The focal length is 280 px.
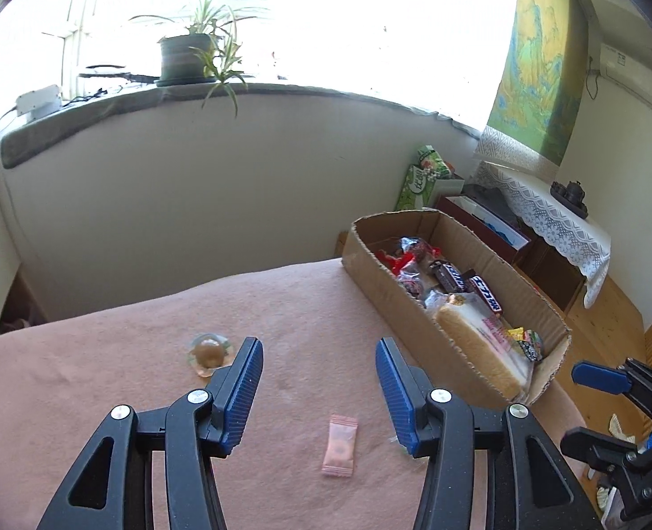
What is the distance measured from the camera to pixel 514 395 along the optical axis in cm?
15.8

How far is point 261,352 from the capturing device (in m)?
0.115

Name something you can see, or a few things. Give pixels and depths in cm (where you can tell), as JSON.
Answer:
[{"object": "pink-covered desk", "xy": [102, 378], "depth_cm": 16.4}, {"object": "pink candy wrapper", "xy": [340, 445], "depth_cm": 17.0}, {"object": "clear-wrapped round sweet", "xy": [209, 354]}]

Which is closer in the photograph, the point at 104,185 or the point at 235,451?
the point at 235,451

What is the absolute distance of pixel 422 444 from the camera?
6.0 centimetres

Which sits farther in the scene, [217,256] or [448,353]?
[217,256]

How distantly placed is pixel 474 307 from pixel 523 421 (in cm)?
18.2

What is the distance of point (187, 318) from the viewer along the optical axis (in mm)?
238

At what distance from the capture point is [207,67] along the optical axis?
1.083ft

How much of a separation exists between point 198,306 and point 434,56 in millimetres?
2035

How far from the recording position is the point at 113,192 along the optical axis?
0.445m

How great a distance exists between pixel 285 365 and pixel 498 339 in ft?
0.615

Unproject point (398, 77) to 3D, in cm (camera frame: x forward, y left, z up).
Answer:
(139.1, -46.4, 118.3)

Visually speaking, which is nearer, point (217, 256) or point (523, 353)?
point (523, 353)

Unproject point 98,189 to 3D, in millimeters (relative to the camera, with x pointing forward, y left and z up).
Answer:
(420, 484, 167)

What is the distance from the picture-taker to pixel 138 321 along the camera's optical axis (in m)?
0.220

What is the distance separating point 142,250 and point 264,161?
14.54 inches

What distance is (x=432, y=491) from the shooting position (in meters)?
0.041
